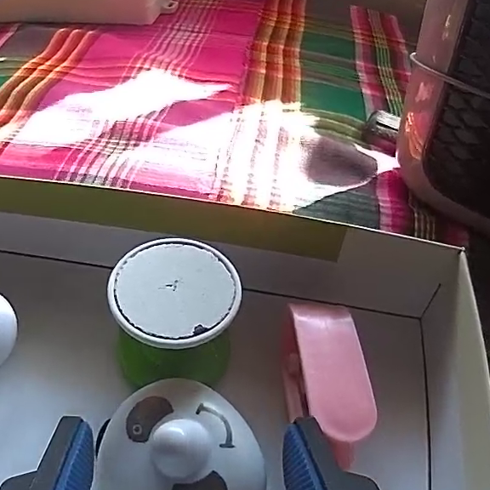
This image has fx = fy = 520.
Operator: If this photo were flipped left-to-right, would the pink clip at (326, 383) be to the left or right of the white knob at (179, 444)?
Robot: left
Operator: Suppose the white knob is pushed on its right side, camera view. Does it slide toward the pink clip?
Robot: no
